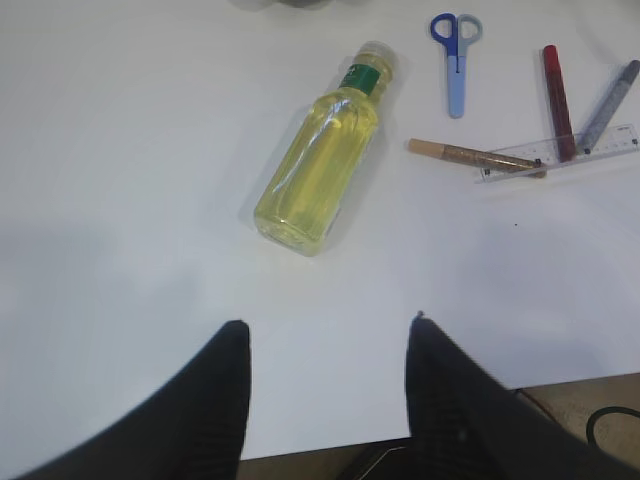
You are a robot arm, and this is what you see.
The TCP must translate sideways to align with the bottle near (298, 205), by 2.2 centimetres left.
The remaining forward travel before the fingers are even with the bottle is 26.6 centimetres.
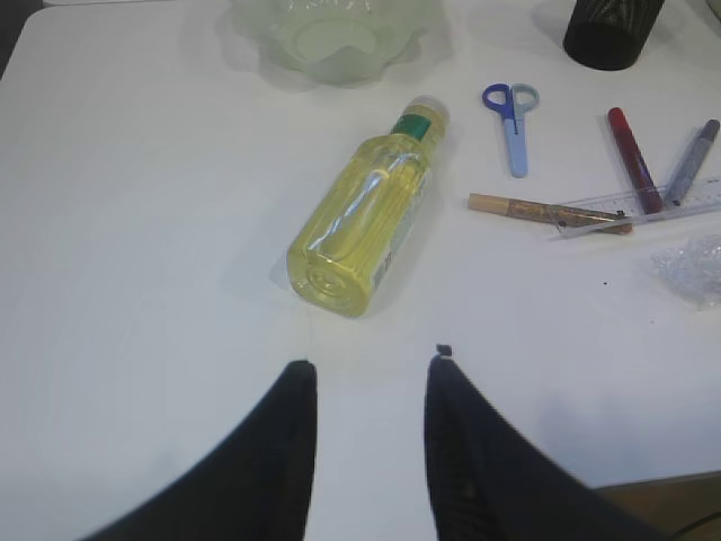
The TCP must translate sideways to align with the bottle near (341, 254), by 1.6 centimetres left.
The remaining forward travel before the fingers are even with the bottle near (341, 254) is 23.4 centimetres.
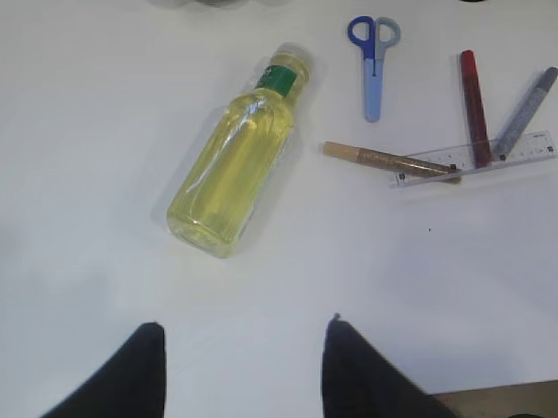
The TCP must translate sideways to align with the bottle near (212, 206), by 2.3 centimetres left.
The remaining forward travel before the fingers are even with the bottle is 26.6 centimetres.
